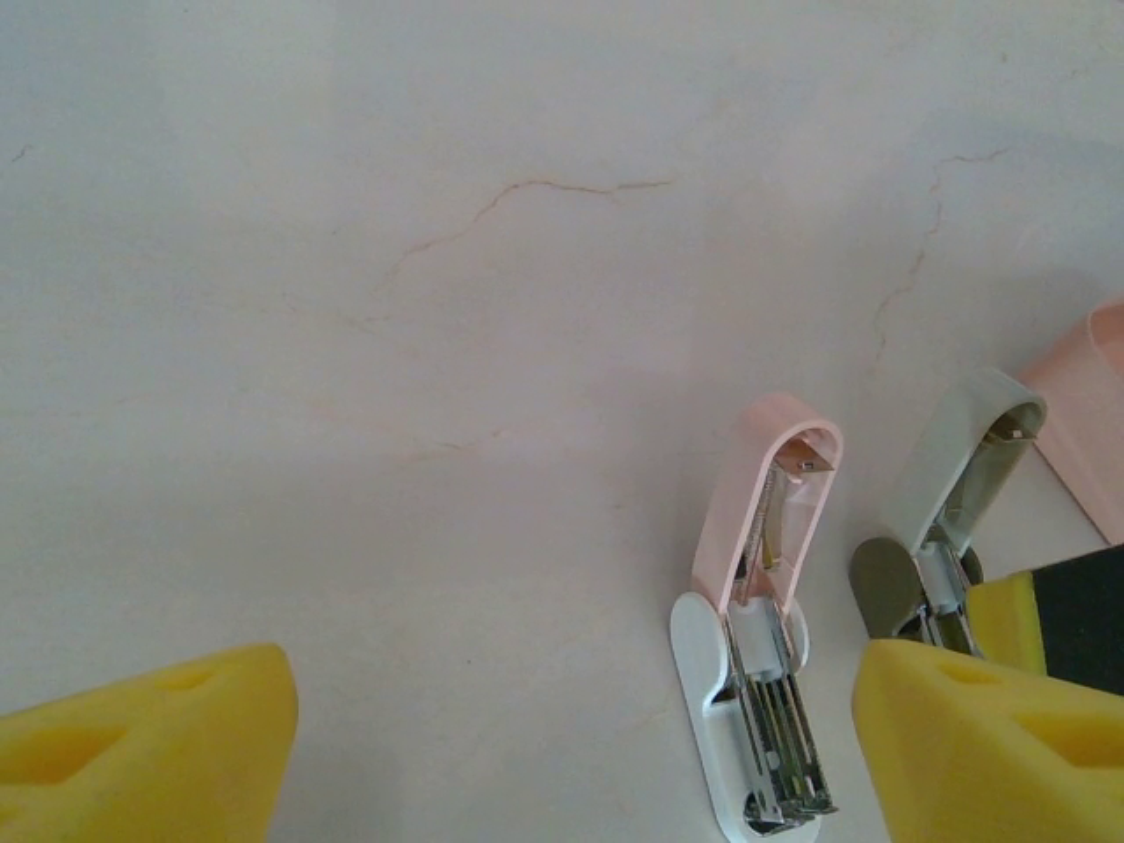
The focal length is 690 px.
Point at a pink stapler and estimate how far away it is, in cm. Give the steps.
Position in the image: (740, 631)
Endpoints: (671, 615), (803, 618)
Size in the image = √((803 - 671)² + (618 - 615)²) = 132 px
True size ≈ 3.4 cm
Depth = focal length × true size / size in the image = 690 × 3.4 / 132 = 17.8 cm
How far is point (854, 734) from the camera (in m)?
0.194
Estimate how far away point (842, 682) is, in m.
0.201
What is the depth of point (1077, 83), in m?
0.454
